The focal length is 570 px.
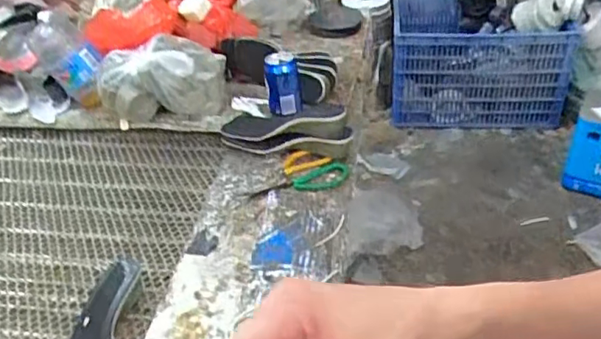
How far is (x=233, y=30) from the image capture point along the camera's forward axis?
124.3 centimetres

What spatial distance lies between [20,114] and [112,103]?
225 millimetres

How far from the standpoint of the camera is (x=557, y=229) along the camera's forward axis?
6.181 feet

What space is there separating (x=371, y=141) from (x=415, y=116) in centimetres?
24.0

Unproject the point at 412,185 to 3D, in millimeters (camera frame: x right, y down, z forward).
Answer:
(400, 57, 2030)

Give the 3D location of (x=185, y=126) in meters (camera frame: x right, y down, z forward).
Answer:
(-0.227, -0.085, 1.124)

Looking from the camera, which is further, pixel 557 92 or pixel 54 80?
pixel 557 92

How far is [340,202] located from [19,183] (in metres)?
0.589

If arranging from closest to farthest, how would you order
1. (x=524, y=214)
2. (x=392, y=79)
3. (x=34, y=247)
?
(x=34, y=247)
(x=524, y=214)
(x=392, y=79)

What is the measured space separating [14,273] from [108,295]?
192 millimetres

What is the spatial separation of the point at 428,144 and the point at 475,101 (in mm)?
269

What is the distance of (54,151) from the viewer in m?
1.117

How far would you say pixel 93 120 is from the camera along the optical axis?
3.778 ft

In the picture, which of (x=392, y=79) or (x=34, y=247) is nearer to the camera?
(x=34, y=247)

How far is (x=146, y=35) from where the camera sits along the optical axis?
1.134 meters

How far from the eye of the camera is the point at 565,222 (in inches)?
75.08

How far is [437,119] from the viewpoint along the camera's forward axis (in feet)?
7.657

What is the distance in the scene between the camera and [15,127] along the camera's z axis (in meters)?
1.164

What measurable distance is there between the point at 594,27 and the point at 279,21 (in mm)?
1214

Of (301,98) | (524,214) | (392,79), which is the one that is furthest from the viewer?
(392,79)

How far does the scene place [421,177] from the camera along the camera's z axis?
2039 mm

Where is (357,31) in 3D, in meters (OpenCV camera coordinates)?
(0.129, -0.312, 1.282)

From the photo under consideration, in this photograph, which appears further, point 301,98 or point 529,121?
point 529,121
